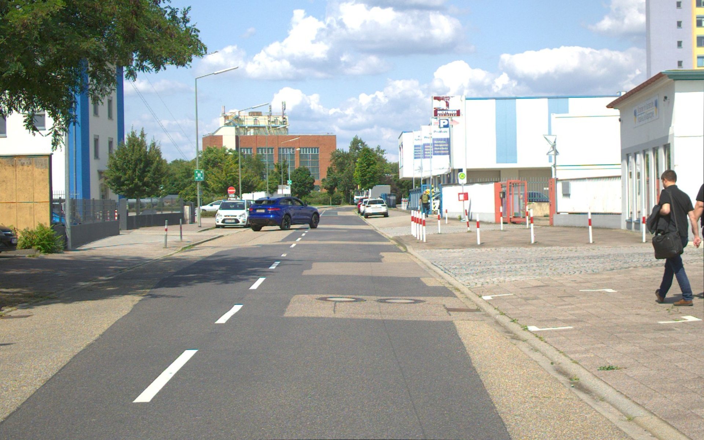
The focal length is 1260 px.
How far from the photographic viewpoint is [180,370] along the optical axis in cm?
1127

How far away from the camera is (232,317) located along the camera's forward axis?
16844 millimetres

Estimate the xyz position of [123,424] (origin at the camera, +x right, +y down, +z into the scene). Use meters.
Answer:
(-1.55, 1.42, 8.59)

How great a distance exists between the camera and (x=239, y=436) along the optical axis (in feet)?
26.3

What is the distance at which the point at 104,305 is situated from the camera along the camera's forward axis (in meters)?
20.1

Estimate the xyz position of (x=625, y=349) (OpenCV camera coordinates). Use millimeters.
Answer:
(2820, 1360, 12828)

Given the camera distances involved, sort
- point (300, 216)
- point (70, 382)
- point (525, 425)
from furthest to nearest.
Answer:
point (300, 216)
point (70, 382)
point (525, 425)

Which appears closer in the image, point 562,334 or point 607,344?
point 607,344

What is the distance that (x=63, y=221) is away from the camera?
120 feet

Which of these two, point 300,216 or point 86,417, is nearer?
point 86,417

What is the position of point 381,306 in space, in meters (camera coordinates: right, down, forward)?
(0.48, 1.36, 18.92)

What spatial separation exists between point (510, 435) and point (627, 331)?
21.8 feet

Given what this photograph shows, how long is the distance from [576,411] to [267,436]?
2.64m

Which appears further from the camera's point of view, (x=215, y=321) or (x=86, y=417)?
(x=215, y=321)

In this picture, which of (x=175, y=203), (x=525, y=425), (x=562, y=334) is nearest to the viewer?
(x=525, y=425)

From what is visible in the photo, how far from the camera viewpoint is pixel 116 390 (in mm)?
10159

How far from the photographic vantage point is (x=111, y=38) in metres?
21.6

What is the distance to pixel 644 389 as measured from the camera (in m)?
10.3

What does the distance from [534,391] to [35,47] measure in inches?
462

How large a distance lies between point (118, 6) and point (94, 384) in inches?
427

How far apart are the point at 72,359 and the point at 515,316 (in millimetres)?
6554

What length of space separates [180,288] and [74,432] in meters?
14.7

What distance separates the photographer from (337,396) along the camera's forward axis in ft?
32.2
